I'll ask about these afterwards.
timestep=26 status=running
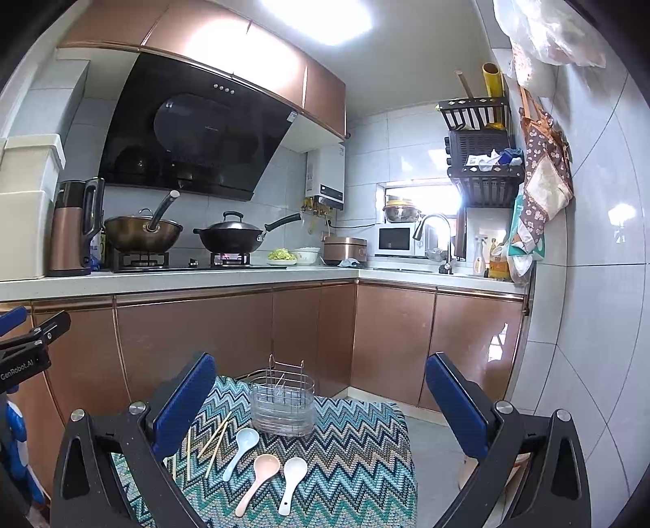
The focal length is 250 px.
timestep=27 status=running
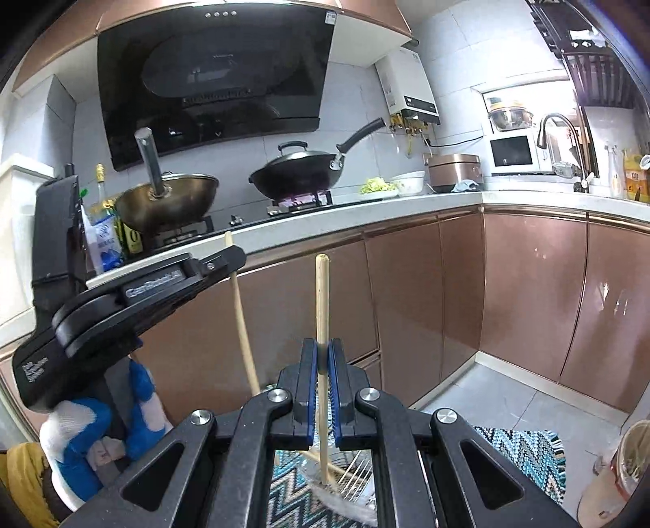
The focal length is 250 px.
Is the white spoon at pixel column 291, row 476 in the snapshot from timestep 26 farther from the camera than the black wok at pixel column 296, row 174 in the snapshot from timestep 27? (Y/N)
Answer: N
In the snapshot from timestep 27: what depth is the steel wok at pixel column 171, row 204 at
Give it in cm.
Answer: 51.0 cm
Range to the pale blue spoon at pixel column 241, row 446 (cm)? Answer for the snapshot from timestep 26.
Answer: 41.4 cm
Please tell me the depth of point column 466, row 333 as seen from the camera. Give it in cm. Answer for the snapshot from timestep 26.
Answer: 101.4 cm
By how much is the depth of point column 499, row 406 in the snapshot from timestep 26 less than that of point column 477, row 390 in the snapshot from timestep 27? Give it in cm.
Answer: 80.2 cm
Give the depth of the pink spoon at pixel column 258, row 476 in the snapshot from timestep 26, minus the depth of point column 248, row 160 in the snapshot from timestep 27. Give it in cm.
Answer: -59.5 cm
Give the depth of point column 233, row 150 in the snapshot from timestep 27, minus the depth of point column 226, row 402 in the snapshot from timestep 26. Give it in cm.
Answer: 30.0 cm
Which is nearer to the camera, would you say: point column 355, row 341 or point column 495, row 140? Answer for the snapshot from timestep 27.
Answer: point column 355, row 341
